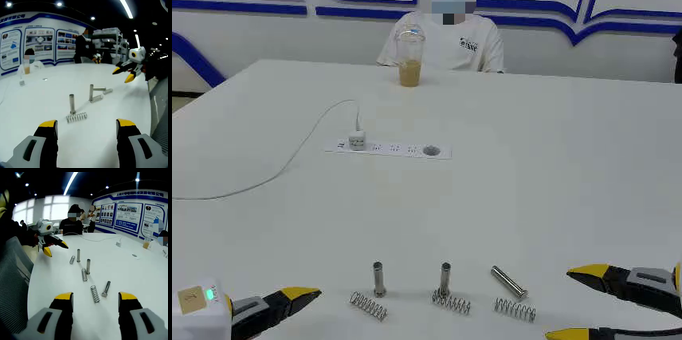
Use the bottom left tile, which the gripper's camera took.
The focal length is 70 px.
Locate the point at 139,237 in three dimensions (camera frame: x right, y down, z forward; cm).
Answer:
(167.3, -58.8, 176.5)

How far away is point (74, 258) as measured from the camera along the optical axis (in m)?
0.358

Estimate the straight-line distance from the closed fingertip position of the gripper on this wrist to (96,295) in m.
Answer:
0.071

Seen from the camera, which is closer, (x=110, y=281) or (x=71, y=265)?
(x=110, y=281)

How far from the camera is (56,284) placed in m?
0.213

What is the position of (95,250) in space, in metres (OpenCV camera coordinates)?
(0.073, -0.037, 0.459)

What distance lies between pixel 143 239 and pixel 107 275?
222.3cm

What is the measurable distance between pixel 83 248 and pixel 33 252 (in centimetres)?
220.0

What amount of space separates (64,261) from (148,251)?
804 millimetres

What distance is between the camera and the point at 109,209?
107.53 inches

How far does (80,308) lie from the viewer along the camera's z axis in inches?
5.75

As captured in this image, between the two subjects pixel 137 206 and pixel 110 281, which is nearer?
pixel 110 281

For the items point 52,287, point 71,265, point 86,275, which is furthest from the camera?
point 71,265

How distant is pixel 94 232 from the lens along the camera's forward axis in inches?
169.47

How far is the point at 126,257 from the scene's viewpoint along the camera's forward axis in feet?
1.303

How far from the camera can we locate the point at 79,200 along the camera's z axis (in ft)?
12.566

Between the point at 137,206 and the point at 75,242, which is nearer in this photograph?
the point at 75,242

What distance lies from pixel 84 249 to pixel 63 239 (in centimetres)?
30.3

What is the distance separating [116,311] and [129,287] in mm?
105

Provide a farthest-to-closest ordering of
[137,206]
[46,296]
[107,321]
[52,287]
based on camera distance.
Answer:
1. [137,206]
2. [52,287]
3. [46,296]
4. [107,321]

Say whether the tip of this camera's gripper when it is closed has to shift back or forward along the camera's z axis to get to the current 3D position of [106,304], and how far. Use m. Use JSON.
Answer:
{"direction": "forward", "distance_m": 0.035}

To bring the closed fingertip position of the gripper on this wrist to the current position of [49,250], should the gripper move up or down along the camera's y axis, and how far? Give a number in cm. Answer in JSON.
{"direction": "up", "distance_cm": 8.6}

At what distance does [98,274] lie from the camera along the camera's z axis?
0.857ft

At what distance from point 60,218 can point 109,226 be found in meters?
3.095

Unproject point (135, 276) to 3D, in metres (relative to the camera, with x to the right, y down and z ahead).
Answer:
(0.213, 0.085, 0.247)

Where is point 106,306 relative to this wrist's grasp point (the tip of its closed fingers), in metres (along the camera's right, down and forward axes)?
(0.029, 0.063, 0.030)
